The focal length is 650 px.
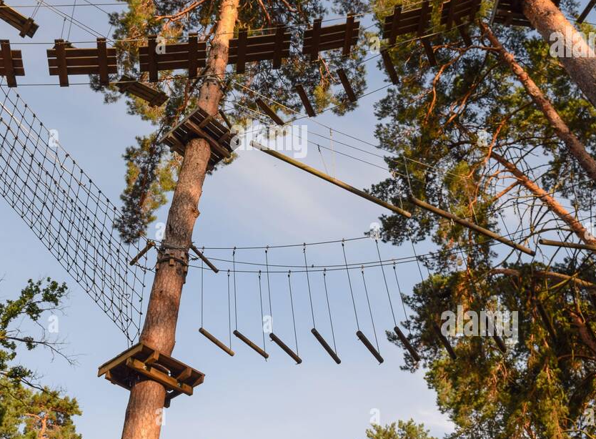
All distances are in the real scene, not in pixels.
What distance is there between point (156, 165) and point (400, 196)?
506cm

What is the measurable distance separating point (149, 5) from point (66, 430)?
1379cm

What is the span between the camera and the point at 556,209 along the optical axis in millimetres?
11210

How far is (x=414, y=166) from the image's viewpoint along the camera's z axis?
12.1 meters

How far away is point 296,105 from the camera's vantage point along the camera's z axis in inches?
516

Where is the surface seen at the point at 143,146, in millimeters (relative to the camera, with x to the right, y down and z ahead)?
(-3202, -1509, 13294)

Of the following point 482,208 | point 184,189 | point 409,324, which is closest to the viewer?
point 184,189

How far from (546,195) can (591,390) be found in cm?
414

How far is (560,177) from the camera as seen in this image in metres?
12.2

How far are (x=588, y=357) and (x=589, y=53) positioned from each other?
21.7 ft

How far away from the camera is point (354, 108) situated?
12.9 meters

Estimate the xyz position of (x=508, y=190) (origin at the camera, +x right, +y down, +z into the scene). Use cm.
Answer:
(362, -51, 1137)

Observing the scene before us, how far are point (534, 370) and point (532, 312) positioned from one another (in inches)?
46.0

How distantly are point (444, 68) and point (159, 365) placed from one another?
849cm

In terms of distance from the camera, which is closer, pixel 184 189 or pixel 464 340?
pixel 184 189

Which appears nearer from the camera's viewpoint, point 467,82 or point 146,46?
point 146,46

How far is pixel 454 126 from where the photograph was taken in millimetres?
12324

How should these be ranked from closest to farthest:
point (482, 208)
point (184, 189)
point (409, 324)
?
point (184, 189)
point (482, 208)
point (409, 324)

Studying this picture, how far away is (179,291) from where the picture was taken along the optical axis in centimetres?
703

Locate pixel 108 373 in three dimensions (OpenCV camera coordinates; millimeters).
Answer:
(-1808, 1459, 6224)

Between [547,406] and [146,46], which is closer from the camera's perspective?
[146,46]

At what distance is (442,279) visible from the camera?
42.0ft

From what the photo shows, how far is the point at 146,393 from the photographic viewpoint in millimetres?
6135
